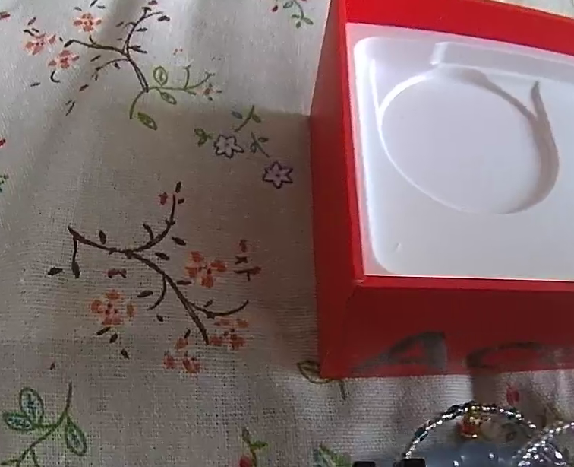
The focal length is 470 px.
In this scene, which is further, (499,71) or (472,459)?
(499,71)

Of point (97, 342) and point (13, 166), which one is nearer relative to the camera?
point (97, 342)

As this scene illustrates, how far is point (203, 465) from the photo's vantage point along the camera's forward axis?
0.13 meters

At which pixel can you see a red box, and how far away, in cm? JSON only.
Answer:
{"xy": [547, 336], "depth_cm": 12.1}

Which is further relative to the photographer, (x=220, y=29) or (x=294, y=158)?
(x=220, y=29)

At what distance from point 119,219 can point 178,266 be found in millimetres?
22

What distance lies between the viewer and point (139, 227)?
0.504ft

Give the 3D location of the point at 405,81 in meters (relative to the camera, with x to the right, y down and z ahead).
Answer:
(0.032, -0.044, 0.154)

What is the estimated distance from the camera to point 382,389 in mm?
144

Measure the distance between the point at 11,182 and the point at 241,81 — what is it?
0.08 metres

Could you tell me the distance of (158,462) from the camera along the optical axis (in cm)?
12.6

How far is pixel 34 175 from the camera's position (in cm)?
15.7

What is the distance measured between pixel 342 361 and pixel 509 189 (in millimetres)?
62

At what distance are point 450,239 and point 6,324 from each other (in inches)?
4.49

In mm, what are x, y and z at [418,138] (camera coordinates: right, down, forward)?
(34, -26, 145)

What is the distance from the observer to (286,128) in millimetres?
183

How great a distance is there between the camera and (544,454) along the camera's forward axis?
137mm

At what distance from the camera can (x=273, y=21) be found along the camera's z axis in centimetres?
20.3
